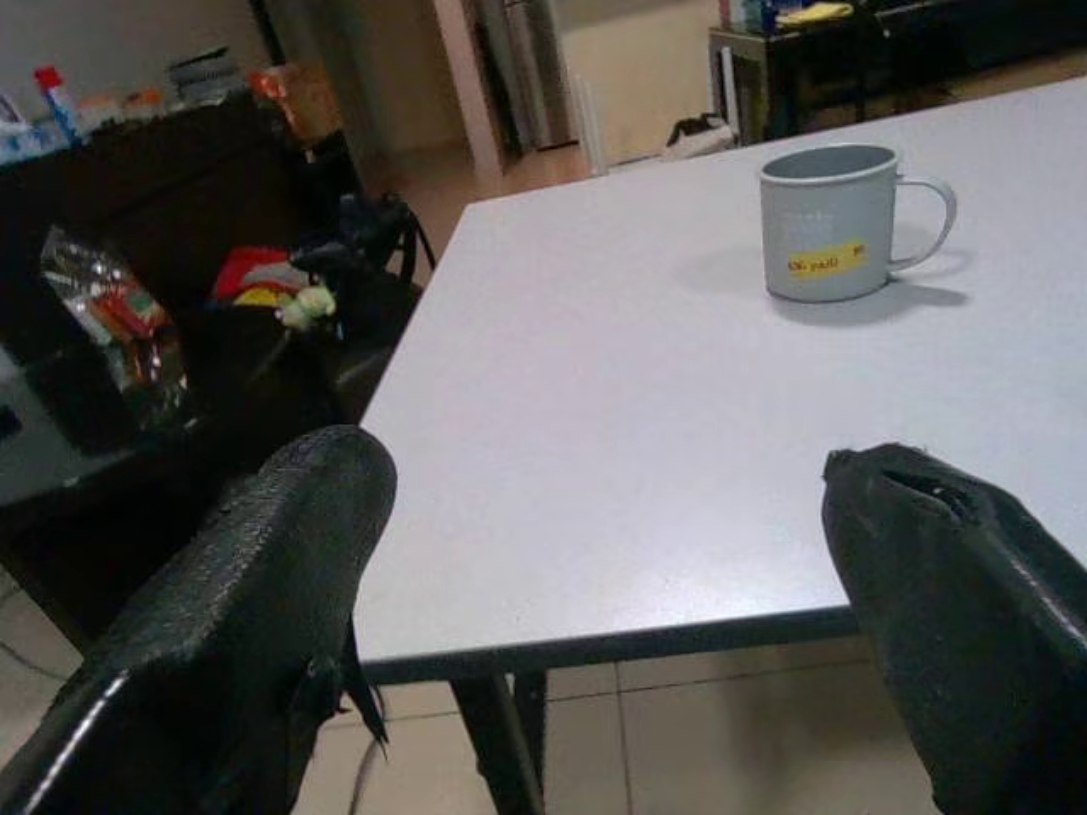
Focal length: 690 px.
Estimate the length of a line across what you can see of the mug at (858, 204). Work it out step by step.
Real size ≈ 9.6 cm
Edge pixels: (855, 144), (864, 293)
Size in the image = √((864 - 855)² + (293 - 144)²) = 149 px
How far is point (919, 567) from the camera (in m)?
0.08
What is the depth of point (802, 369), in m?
0.37
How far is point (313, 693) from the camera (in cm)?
7.2
